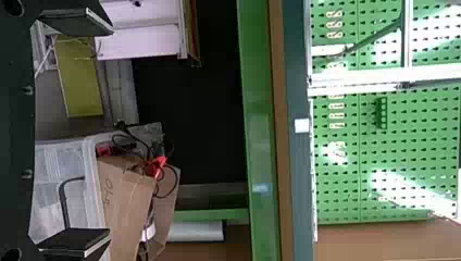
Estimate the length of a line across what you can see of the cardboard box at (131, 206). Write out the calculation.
Physical span ≈ 14.1 cm
Edge pixels: (104, 210), (149, 205)
Span in the image = √((149 - 104)² + (210 - 205)²) = 45 px
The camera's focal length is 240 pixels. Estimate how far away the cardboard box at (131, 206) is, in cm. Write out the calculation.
Distance = focal length · physical span / span in the image = 240 · 14.1 / 45 = 75.2 cm
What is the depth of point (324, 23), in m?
1.16
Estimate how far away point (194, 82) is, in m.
1.26
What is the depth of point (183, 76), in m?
1.26
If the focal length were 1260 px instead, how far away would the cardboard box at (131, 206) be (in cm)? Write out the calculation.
Distance = focal length · physical span / span in the image = 1260 · 14.1 / 45 = 394.8 cm
